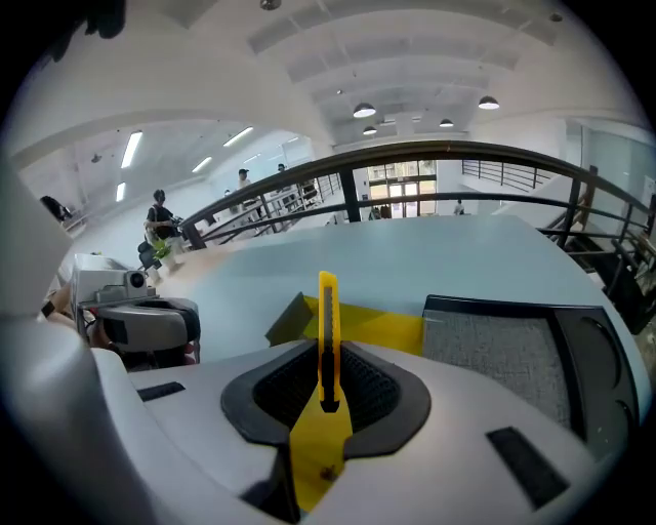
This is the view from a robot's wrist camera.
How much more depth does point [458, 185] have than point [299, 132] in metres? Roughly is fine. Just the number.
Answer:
0.7
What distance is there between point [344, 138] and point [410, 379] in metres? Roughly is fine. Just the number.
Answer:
6.5
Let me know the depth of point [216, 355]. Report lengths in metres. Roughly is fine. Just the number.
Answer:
0.2
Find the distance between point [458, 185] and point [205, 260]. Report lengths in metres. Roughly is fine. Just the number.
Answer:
7.0
